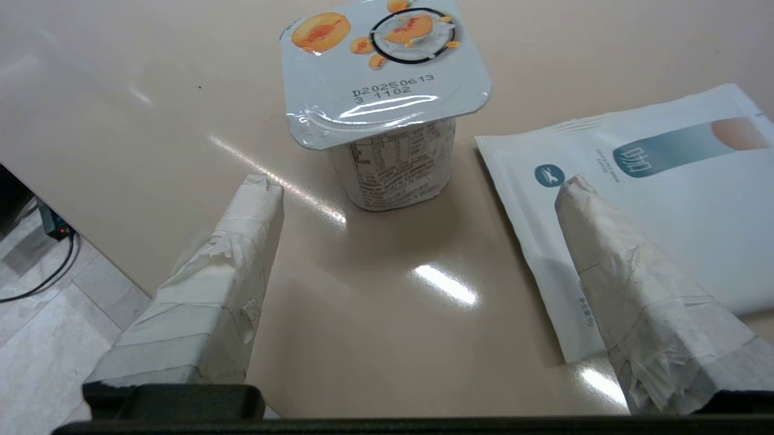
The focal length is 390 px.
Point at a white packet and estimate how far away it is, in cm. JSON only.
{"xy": [684, 179], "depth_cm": 16.1}
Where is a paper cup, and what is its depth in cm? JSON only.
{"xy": [393, 165], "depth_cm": 14.6}
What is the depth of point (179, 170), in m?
0.195
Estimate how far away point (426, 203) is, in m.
0.173
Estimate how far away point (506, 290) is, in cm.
15.2
